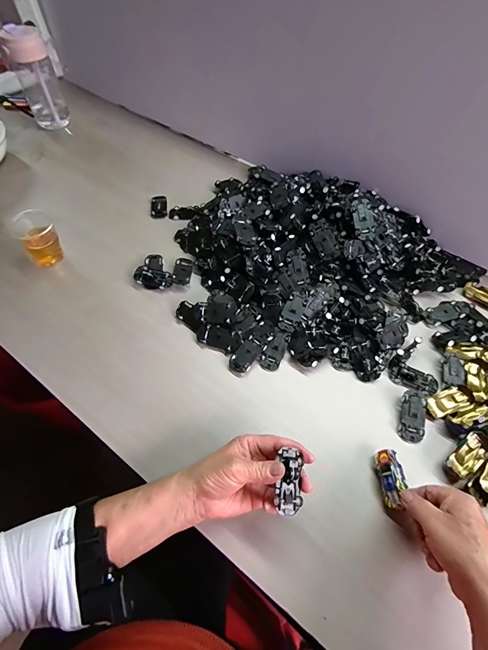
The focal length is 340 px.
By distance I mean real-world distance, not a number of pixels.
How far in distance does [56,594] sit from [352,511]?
1.021 feet

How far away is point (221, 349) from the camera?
1.641ft

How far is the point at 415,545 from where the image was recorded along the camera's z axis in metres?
0.38

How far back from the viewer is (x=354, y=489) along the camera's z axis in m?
0.41

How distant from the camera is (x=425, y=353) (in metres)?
0.50

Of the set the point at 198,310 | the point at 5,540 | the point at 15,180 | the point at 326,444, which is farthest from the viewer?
the point at 15,180

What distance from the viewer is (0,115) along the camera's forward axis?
2.821ft

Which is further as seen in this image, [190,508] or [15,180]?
[15,180]

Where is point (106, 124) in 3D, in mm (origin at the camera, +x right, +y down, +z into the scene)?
(-328, -478, 814)

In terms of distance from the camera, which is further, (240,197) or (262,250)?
(240,197)

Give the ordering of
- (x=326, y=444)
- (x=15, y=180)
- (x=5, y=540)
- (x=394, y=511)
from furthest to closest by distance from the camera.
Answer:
(x=15, y=180)
(x=326, y=444)
(x=394, y=511)
(x=5, y=540)

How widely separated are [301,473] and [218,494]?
0.293ft

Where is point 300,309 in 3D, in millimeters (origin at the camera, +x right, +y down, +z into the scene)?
(84, -24, 511)

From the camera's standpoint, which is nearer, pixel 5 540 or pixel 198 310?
pixel 5 540

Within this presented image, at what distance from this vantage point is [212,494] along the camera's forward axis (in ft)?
1.16

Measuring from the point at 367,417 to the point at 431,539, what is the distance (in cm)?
15.9

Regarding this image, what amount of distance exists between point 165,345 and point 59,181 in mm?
472

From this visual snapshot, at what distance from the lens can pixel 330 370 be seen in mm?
493

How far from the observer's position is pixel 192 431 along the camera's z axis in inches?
17.74

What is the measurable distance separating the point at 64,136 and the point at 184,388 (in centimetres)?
70.7

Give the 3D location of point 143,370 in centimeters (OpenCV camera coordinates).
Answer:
(-14.9, 6.7, 50.7)

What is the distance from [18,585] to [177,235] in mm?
514

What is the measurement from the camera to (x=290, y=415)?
465 millimetres
